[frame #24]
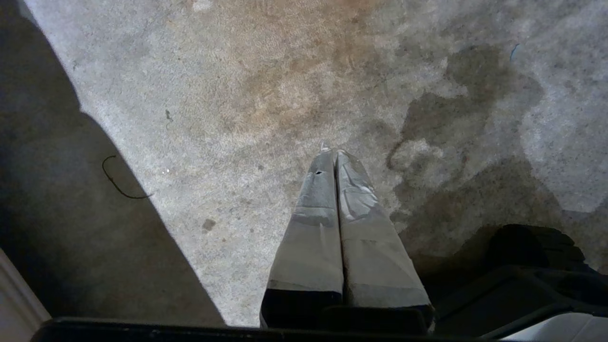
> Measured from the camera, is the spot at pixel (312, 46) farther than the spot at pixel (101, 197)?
Nope
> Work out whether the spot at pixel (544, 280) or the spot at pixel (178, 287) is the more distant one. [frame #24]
spot at pixel (178, 287)
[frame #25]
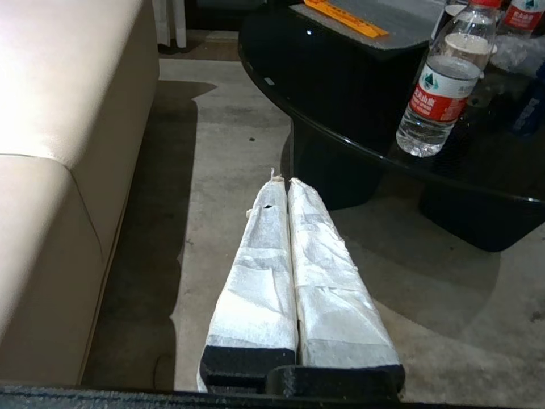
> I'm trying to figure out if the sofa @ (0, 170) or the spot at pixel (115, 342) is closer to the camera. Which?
sofa @ (0, 170)
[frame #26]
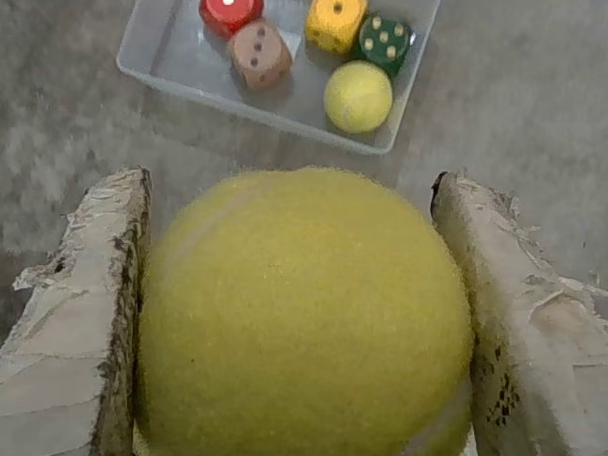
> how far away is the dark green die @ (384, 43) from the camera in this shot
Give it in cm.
57.2
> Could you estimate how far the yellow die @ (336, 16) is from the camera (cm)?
57.3
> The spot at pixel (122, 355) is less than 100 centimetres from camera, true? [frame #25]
Yep
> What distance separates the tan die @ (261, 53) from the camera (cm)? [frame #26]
56.8
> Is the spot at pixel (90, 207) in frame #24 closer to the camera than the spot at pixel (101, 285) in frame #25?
Yep
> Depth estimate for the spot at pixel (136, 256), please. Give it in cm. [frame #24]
54.6
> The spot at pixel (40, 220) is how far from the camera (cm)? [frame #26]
60.0
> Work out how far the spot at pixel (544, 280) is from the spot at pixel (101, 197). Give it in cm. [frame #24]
63.7
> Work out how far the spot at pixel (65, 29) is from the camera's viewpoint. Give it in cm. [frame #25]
70.4
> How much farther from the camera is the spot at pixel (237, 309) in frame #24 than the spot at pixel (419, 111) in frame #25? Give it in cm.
7.6
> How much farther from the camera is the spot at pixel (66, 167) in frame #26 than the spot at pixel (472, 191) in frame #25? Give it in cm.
10.8
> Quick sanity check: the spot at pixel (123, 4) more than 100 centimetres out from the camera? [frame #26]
Nope
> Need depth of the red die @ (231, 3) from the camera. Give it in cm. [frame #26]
56.9
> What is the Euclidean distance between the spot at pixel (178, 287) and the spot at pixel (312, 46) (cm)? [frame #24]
47.7
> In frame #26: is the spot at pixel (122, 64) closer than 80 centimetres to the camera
Yep
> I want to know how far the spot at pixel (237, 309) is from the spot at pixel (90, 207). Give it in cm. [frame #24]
31.6
